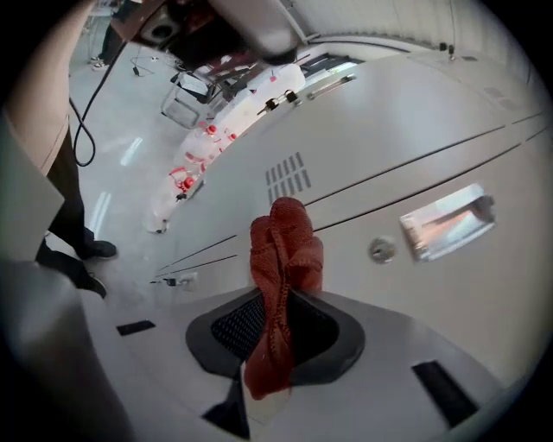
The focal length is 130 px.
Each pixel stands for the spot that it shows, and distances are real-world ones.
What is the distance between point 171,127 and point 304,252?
189.0 centimetres

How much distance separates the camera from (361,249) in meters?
0.100

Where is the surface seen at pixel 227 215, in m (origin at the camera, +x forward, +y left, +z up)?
(0.232, 0.092, 0.009)

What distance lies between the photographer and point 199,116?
1467 mm

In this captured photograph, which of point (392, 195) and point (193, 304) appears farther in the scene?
point (193, 304)

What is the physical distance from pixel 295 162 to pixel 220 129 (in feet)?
4.248

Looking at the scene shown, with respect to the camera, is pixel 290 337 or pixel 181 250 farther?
pixel 181 250

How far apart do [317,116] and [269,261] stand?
22.6 cm

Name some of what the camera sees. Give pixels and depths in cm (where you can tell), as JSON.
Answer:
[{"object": "round lock", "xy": [381, 250], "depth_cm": 9.0}, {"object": "red cloth", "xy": [283, 259], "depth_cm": 9.9}, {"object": "metal handle", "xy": [445, 223]}, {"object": "grey locker door", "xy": [406, 138]}]

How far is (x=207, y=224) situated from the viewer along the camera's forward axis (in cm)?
27.3

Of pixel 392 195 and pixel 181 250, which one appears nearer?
pixel 392 195

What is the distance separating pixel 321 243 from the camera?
11.9 centimetres

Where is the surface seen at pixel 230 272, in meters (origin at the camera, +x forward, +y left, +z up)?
(0.187, 0.073, -0.080)

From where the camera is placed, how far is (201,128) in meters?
0.883

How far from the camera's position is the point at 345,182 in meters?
0.124

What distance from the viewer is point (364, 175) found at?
0.114 meters

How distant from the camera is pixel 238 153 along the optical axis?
283 millimetres
